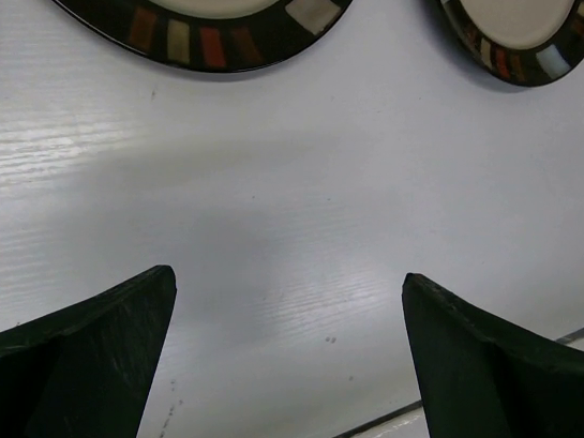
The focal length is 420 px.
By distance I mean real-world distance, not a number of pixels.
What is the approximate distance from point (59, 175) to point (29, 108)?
37 millimetres

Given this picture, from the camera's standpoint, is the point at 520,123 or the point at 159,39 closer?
the point at 159,39

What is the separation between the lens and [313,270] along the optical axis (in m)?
0.31

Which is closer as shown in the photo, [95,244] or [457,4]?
[95,244]

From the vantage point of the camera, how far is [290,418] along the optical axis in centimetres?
31.3

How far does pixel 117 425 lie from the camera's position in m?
0.11

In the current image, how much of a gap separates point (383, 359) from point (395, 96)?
8.28 inches

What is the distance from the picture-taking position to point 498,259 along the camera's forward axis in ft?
1.27

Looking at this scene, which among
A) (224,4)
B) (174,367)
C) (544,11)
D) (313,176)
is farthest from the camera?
(544,11)

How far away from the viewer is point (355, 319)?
1.073 ft

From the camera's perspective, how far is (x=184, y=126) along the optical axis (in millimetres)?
259

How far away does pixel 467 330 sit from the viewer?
8.9 cm

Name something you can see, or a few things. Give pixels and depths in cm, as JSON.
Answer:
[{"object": "bare desk", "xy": [303, 207], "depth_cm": 29.8}]

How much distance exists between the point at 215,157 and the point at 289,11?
10.1cm

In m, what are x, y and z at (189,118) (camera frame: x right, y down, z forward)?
(-0.063, -0.061, 0.260)

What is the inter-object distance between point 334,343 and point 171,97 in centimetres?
20.9

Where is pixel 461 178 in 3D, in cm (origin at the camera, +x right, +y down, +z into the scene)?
(14.5, -3.5, 35.6)

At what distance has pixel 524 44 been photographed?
353 millimetres
